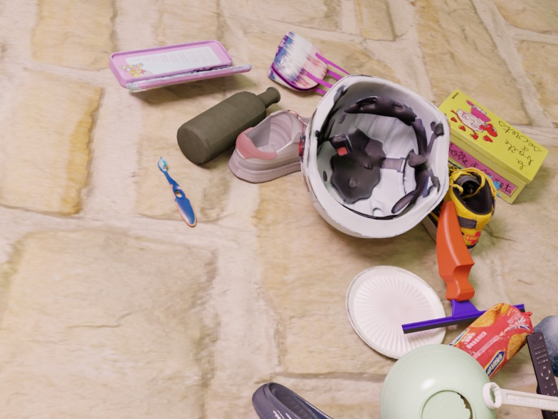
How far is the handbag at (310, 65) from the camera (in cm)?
126.3
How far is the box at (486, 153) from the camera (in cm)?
125.0
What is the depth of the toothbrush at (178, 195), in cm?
98.4
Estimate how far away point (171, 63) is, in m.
1.121
